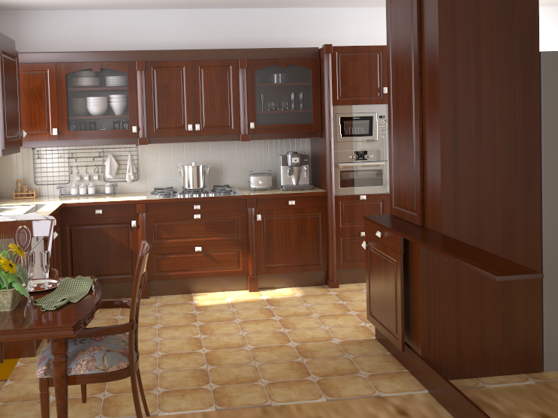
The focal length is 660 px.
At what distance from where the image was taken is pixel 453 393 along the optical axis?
327cm

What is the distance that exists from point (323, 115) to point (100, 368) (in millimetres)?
3574

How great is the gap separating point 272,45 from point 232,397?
11.4 ft

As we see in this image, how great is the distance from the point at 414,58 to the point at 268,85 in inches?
79.7

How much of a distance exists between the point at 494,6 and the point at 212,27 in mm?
2980

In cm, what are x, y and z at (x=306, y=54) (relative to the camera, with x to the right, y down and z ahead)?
(24, -132, 560)

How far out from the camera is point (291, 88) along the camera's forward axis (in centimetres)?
560

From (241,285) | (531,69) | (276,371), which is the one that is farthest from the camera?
(241,285)

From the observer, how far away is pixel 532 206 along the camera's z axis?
145 inches

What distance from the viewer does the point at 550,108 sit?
3.63m

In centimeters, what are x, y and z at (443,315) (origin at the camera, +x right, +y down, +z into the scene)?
(87, 56, 367)

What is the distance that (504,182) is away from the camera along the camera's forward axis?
363 cm

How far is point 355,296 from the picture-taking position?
213 inches

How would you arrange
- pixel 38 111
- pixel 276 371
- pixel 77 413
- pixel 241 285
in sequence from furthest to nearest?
pixel 241 285, pixel 38 111, pixel 276 371, pixel 77 413

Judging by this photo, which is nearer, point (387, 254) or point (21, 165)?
point (387, 254)

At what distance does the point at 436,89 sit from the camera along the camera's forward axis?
353cm

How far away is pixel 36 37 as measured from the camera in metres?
5.59

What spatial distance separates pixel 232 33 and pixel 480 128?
3.00m

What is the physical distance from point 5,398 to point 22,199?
95.8 inches

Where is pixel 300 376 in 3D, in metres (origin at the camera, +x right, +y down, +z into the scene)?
(0.12, 0.92, 3.79)

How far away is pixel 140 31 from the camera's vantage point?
5.74 meters

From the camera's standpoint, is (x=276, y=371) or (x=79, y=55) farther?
(x=79, y=55)

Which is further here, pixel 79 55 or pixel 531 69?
pixel 79 55
